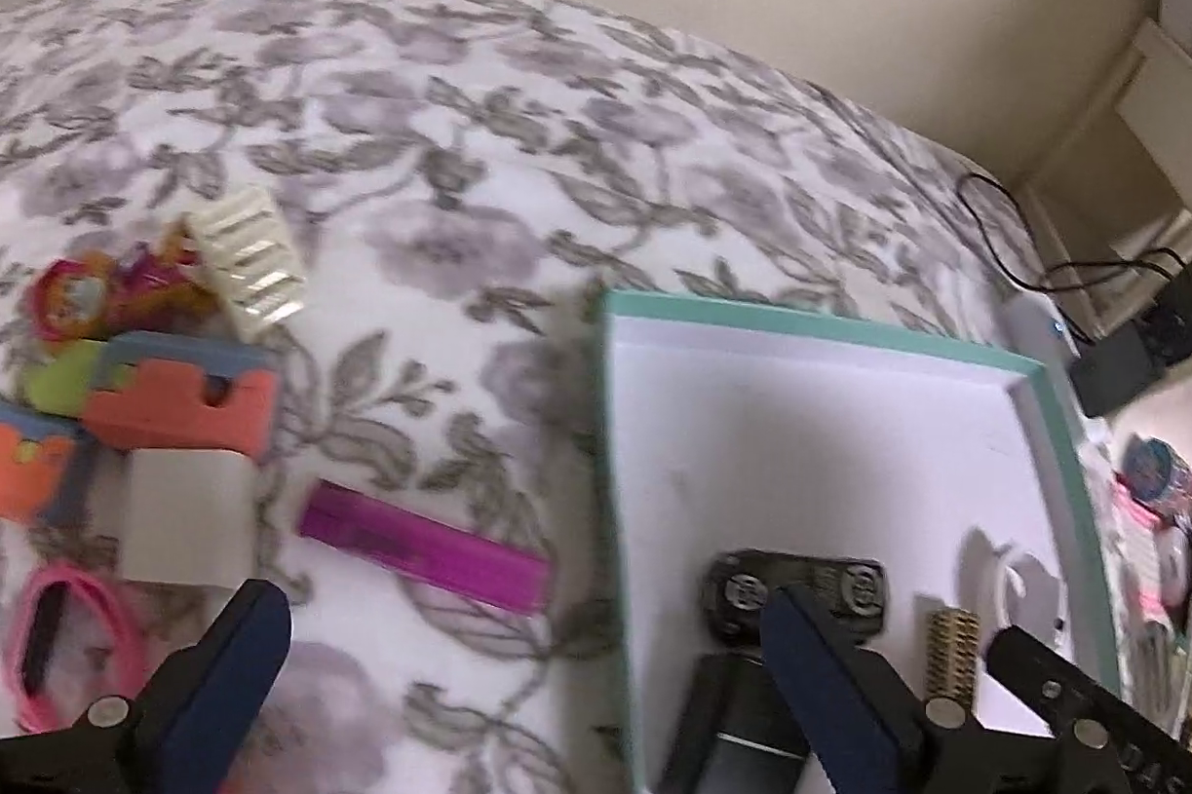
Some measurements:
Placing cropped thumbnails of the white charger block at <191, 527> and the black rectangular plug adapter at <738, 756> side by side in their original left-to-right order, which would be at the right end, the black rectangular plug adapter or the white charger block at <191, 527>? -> the black rectangular plug adapter
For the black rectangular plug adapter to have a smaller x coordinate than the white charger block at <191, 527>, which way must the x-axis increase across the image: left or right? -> left
